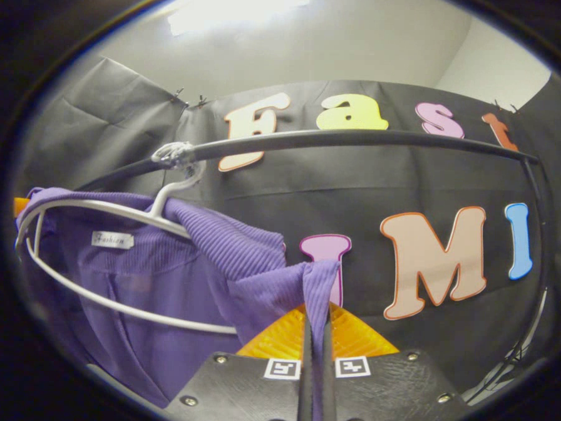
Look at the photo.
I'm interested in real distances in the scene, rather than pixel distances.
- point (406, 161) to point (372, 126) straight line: 18.4 cm
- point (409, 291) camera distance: 36.6 cm
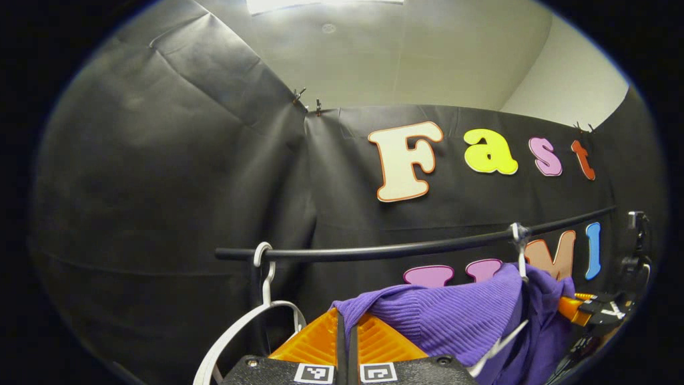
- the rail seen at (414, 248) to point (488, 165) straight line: 66.2 cm
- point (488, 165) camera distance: 66.3 cm
